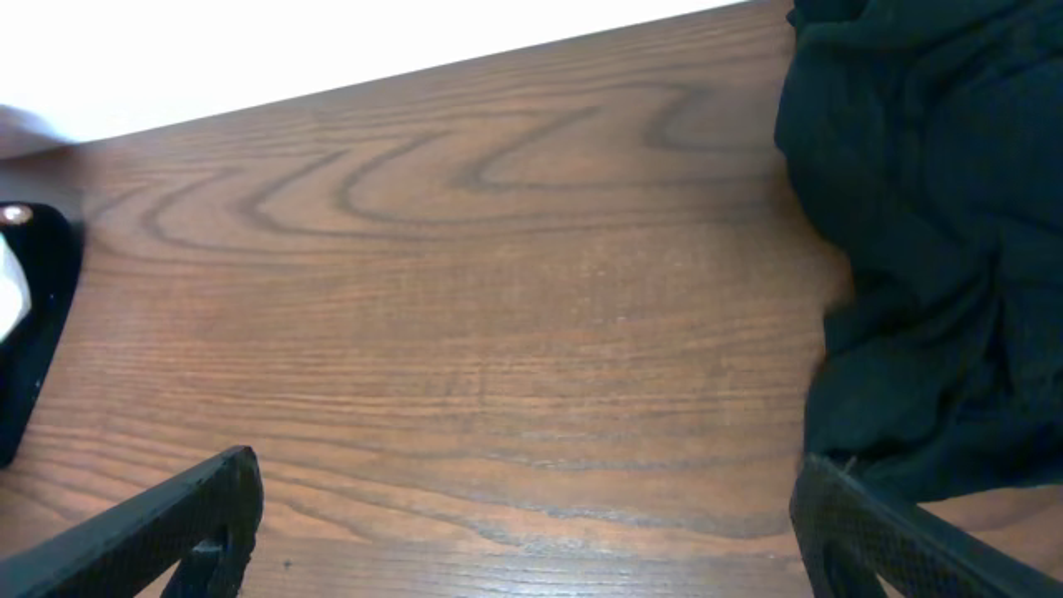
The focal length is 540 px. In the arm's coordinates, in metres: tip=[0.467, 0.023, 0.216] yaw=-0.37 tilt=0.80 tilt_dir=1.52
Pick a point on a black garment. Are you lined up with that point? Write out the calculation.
Black garment: at (920, 123)
Where the gripper would land if lowered straight down: (653, 481)
Gap right in the picture ≈ 0.150 m
Gap up in the picture ≈ 0.176 m
Picture right, in the arm's axes = (cos(yaw), sin(yaw)) = (cos(-0.37), sin(-0.37)) = (0.932, -0.362)
Picture up, in the arm's axes = (-sin(yaw), cos(yaw)) = (0.362, 0.932)
Move = gap right · picture right + gap up · picture up = 0.150 · (0.932, -0.362) + 0.176 · (0.362, 0.932) = (0.204, 0.110) m
New position = tip + move = (0.467, 0.023) + (0.204, 0.110) = (0.671, 0.133) m
Length of the move = √(0.204² + 0.110²) = 0.232 m
Lined up (within 0.02 m)? 0.232 ≥ 0.02, so no
